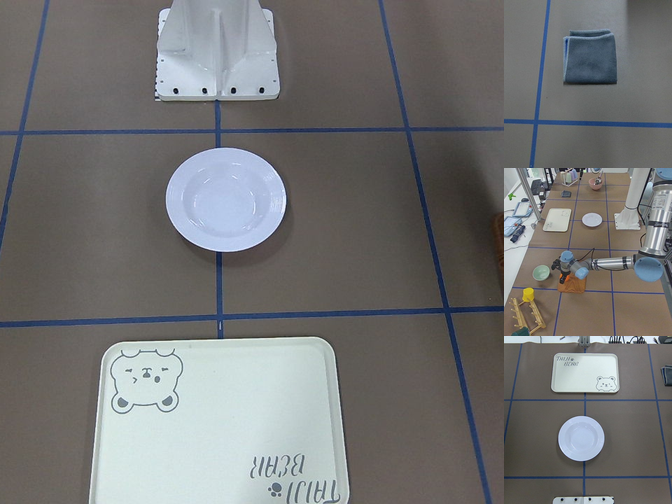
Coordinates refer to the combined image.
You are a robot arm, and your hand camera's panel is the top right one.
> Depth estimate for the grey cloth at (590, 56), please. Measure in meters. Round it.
0.39 meters.
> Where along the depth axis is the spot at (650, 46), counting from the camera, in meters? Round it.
0.40 meters.
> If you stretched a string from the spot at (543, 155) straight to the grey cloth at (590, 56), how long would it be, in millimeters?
248 millimeters.
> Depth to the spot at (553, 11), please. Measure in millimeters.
441 millimeters.
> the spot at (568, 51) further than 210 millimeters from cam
Yep.
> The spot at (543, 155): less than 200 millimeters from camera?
Nope.
